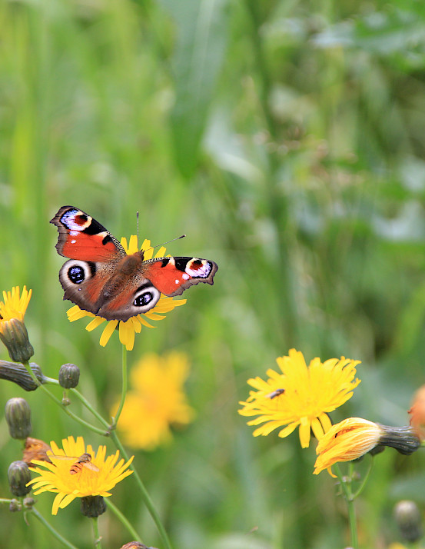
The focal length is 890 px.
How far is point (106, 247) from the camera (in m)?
0.366
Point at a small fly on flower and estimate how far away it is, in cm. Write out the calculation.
Position in the image: (79, 463)
Edge pixels: (51, 456), (97, 467)
Apparent size = sqrt((97 - 51)**2 + (467 - 456)**2) = 47 px
Actual size ~ 1.4 cm
Depth = focal length * actual size / apparent size = 890 * 1.4 / 47 = 26.5 cm
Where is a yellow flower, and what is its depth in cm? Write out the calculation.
Position in the image: (300, 395)
Edge pixels: (244, 415), (359, 361)
Apparent size = sqrt((359 - 244)**2 + (415 - 361)**2) = 127 px
Actual size ~ 3.9 cm
Depth = focal length * actual size / apparent size = 890 * 3.9 / 127 = 27.3 cm
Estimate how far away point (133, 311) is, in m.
0.296
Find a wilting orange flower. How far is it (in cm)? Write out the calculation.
Position in the image: (346, 442)
Edge pixels: (314, 464), (377, 424)
Apparent size = sqrt((377 - 314)**2 + (464 - 424)**2) = 75 px
Actual size ~ 2.2 cm
Depth = focal length * actual size / apparent size = 890 * 2.2 / 75 = 26.1 cm
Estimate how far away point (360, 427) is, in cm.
26.9
